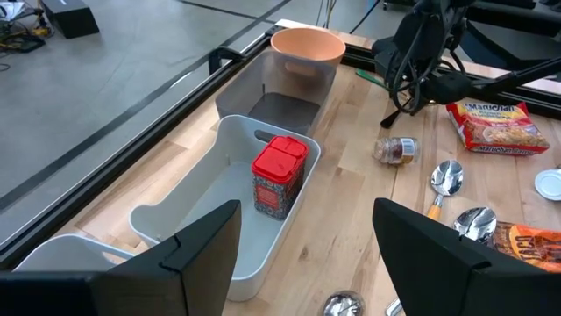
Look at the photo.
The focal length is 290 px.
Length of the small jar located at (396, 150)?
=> 6.2 cm.
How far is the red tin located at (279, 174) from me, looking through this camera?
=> 30.5 cm.
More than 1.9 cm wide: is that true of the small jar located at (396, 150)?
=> Yes.
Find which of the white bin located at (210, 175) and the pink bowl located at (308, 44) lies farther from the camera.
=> The pink bowl.
